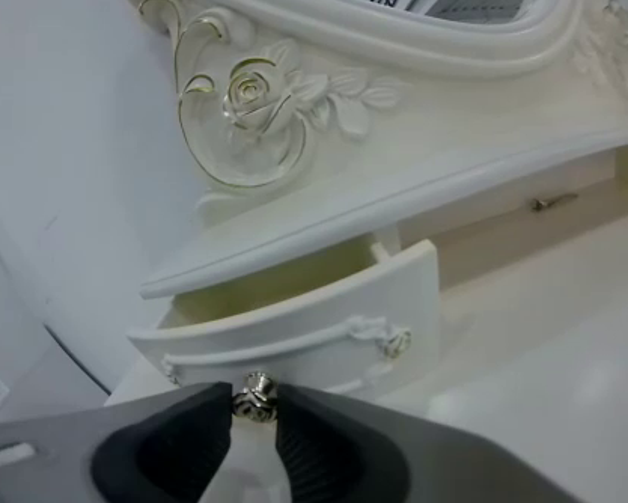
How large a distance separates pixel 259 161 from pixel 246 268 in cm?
14.5

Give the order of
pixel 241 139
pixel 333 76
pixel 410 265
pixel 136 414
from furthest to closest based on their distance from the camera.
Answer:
pixel 241 139 → pixel 333 76 → pixel 410 265 → pixel 136 414

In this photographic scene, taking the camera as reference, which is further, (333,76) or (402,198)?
(333,76)

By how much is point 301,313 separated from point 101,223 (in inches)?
15.30

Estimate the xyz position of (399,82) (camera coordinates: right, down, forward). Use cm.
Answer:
(8.3, -15.0, 18.3)

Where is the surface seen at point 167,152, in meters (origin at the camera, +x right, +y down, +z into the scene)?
(-0.176, -0.131, 0.237)

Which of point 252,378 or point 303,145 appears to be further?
point 303,145

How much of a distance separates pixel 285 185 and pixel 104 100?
0.287 meters

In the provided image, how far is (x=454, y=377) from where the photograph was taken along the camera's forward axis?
4.59 inches

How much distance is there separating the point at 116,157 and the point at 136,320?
0.323m

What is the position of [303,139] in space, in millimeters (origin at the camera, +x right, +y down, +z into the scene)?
(-6, -102, 201)

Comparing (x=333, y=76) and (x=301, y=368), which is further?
(x=333, y=76)

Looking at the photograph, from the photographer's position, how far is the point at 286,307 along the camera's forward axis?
0.098 metres

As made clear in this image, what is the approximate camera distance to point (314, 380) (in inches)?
4.18

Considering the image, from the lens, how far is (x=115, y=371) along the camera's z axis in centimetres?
46.3

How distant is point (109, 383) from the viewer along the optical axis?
512 millimetres

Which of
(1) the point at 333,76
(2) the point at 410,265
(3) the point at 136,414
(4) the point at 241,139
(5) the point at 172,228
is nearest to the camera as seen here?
(3) the point at 136,414

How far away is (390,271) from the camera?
0.096 metres

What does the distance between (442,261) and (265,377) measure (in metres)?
0.171

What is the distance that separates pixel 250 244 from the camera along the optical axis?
4.38 inches

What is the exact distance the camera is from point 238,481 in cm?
9.5

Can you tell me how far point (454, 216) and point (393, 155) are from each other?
0.254 feet

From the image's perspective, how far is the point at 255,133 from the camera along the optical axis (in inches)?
7.68
